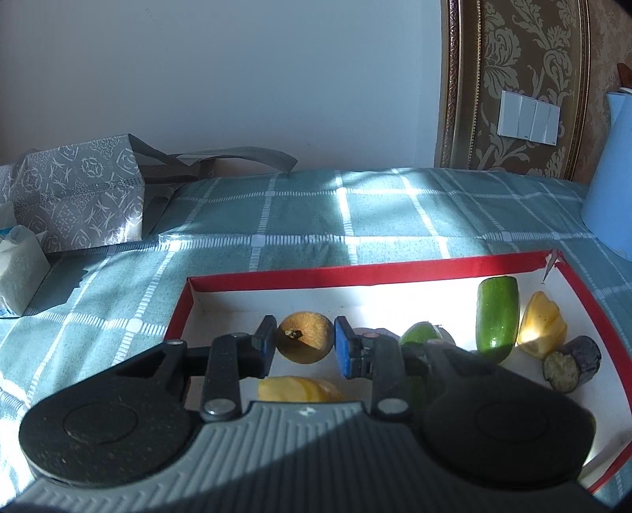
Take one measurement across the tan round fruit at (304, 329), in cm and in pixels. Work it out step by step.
Physical size ≈ 2.5 cm
Edge pixels: (304, 311), (304, 363)
Size in pixels = 363 - 311 = 52 px
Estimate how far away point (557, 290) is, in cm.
18.9
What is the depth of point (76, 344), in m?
0.182
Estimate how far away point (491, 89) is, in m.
0.388
